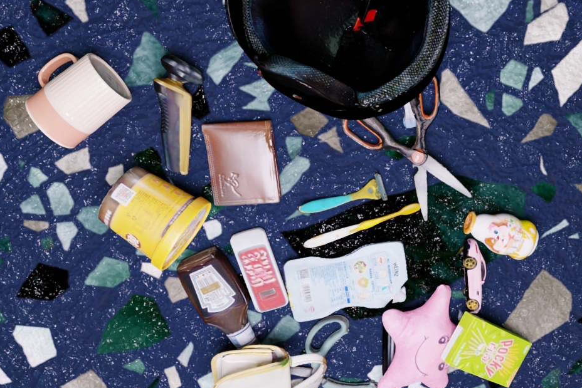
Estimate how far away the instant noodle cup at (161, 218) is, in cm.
81.5
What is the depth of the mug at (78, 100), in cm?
77.8
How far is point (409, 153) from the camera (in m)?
0.825
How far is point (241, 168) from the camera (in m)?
0.825
